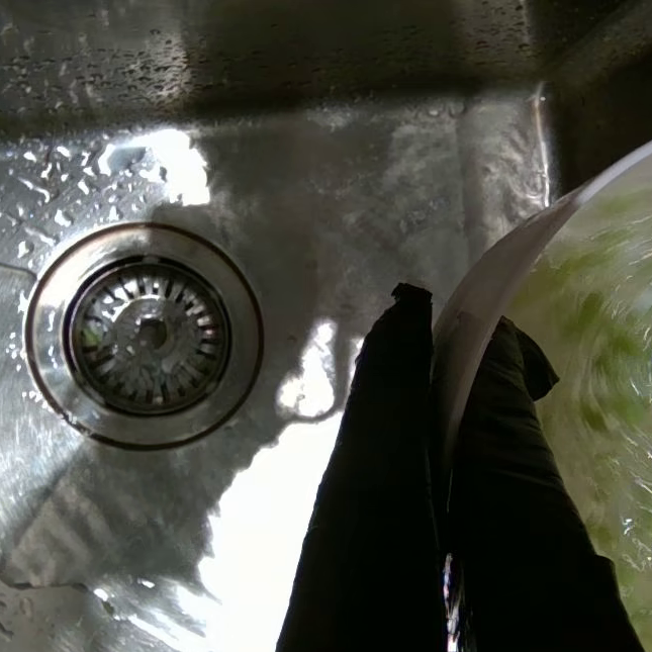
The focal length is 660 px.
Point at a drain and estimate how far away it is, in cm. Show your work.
Location: (141, 314)
Edges: (26, 336), (260, 336)
Apparent size = 260 - 26 = 234 px
True size ≈ 11.8 cm
Depth = focal length * true size / apparent size = 660 * 11.8 / 234 = 33.3 cm
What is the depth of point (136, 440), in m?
0.354
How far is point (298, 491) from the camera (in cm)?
37.5
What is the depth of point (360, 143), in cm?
35.5
